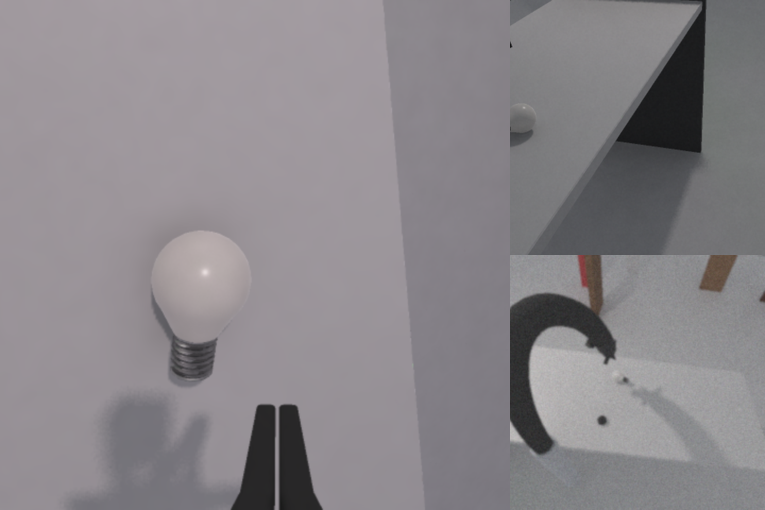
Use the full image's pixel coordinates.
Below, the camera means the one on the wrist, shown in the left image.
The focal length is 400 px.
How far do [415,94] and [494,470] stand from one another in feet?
5.827

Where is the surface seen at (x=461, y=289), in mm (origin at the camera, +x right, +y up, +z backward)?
(688, -115, -1292)

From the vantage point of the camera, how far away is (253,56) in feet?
0.727

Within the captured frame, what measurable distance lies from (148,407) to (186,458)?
58mm

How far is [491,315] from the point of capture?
4.599 ft

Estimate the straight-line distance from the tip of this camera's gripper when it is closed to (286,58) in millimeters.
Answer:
201

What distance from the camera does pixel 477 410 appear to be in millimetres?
1575

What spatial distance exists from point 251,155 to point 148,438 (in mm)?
202

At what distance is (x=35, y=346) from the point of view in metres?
0.229

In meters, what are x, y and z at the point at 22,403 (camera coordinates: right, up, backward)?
(-0.134, -0.086, -0.237)

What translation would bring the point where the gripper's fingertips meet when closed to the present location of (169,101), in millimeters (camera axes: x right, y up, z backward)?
(-51, 126, -110)

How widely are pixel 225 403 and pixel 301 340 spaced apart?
0.072 m

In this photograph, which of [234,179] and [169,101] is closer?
[169,101]

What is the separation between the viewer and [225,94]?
0.730 feet

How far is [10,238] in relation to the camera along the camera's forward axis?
0.207 meters

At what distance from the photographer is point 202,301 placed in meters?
0.199

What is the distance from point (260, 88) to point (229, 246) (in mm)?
95

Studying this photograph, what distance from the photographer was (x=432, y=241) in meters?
1.170

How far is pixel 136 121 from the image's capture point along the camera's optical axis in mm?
211

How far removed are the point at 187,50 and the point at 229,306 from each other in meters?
0.134

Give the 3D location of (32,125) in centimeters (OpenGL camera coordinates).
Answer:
(-10.5, 6.2, -19.5)
